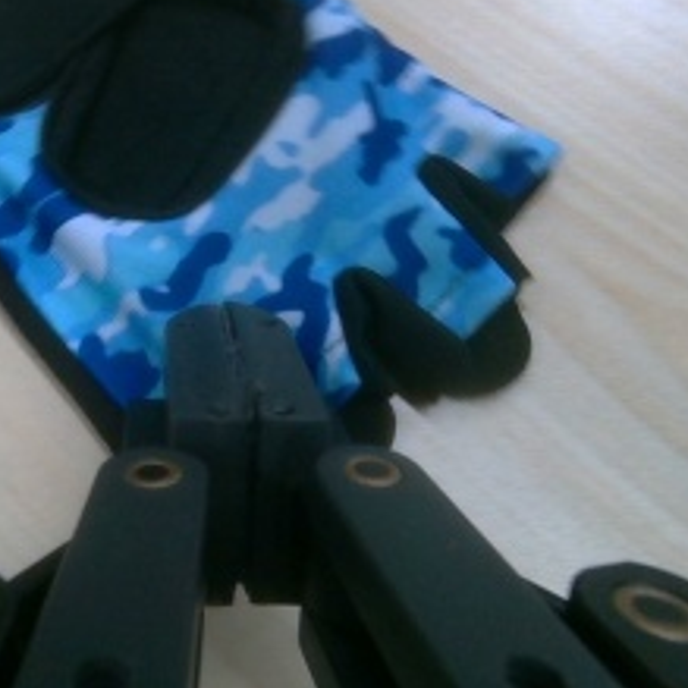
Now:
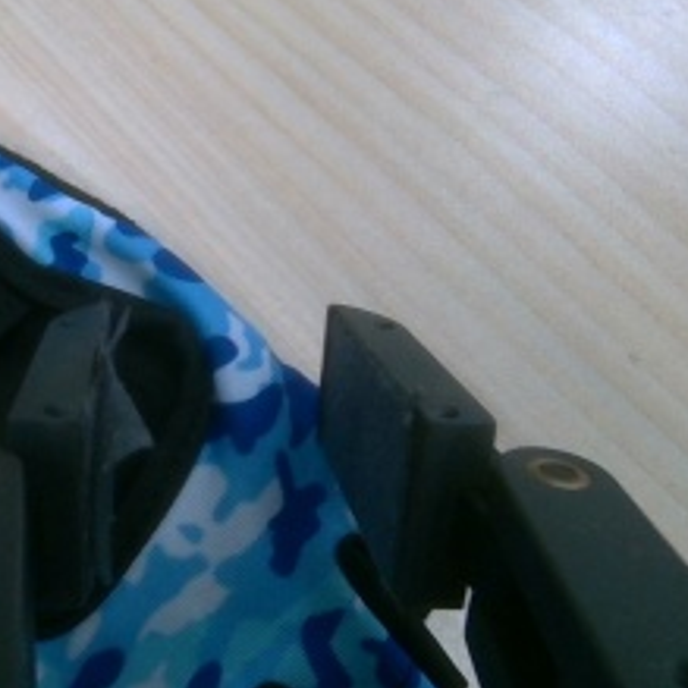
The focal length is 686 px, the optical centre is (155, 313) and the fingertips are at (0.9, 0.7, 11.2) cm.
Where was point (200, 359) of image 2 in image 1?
[293, 6]
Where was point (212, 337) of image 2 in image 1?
out of view
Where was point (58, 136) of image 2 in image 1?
out of view
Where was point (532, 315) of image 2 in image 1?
out of view
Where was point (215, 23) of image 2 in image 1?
out of view
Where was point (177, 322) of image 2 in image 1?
out of view
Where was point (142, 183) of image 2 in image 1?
out of view
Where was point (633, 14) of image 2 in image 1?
out of view
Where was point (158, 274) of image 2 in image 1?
out of view
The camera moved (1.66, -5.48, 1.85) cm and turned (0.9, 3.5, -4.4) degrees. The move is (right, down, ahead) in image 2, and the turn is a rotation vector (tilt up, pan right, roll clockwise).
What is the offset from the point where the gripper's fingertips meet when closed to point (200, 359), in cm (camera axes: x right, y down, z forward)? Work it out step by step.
Match in image 1: (293, 6)
Lens distortion: small
Without the rotation = (293, 6) rotated by (-0.9, -3.5, 4.4) degrees = (271, 32)
Shift in y = 32 - 359 = -327 px
Pixels from centre = 32 - 313 = -281 px
Depth = (focal length · move down - pixels from centre · move ahead) / shift = (686 · (-5.48) - (-281) · 1.85) / (-327) = (-3759.28 - (-519.85)) / (-327) = -3239.43 / (-327) = 9.9 cm
Right of the camera = (x - centre x) · depth / focal length = (200 - 155) · 9.9 / 686 = 0.6 cm
Down from the camera = (y - centre y) · depth / focal length = (359 - 313) · 9.9 / 686 = 0.7 cm
Offset = (right, down, depth) - fingertips = (0.6, 0.7, 9.9) - (0.9, 0.7, 11.2) = (-0.3, 0.0, -1.3) cm
Between the fingers? yes
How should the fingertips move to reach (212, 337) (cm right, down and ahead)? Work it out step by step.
Match in image 1: out of view, so can't triangulate
Depth by eye ≈ 10.0 cm
Right of the camera = (x - centre x) · depth / focal length = (212 - 155) · 10.0 / 686 = 0.8 cm
Down from the camera = (y - centre y) · depth / focal length = (337 - 313) · 10.0 / 686 = 0.3 cm
Offset = (right, down, depth) - fingertips = (0.8, 0.3, 10.0) - (0.9, 0.7, 11.2) = (-0.1, -0.4, -1.2) cm
Between the fingers? yes
